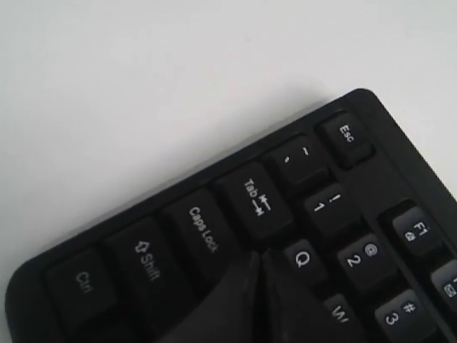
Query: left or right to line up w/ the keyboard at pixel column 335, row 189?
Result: Right
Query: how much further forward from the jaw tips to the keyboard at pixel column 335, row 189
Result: 2.5 centimeters
